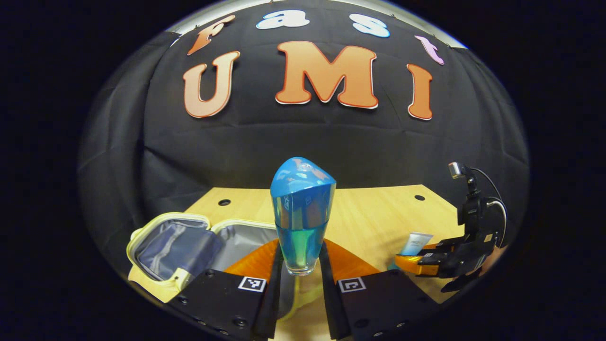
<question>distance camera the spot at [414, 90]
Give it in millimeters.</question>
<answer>Seen from the camera, the spot at [414, 90] lies at a depth of 427 mm.</answer>
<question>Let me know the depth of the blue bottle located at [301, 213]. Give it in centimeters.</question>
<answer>The camera is separated from the blue bottle located at [301, 213] by 8.0 cm.</answer>
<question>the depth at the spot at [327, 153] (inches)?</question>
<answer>Looking through the camera, the spot at [327, 153] is about 23.8 in away.</answer>
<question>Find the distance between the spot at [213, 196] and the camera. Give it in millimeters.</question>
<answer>From where the picture was taken, the spot at [213, 196] is about 635 mm away.</answer>
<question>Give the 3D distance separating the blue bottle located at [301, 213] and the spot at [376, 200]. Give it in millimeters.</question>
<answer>The real-world distance between the blue bottle located at [301, 213] and the spot at [376, 200] is approximately 597 mm.</answer>
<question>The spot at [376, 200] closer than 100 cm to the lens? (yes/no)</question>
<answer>Yes</answer>
